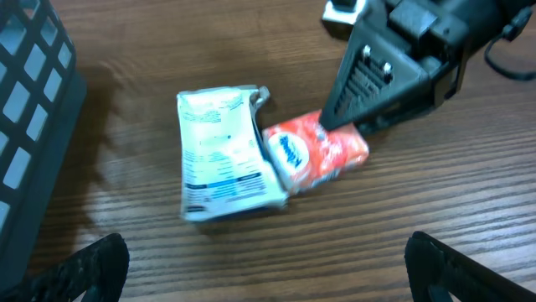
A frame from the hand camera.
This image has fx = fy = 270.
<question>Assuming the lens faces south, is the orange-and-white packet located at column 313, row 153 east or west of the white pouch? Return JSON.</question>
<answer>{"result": "west"}</answer>
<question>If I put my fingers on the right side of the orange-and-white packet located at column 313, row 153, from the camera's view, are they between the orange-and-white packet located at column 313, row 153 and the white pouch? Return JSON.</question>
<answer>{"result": "no"}</answer>
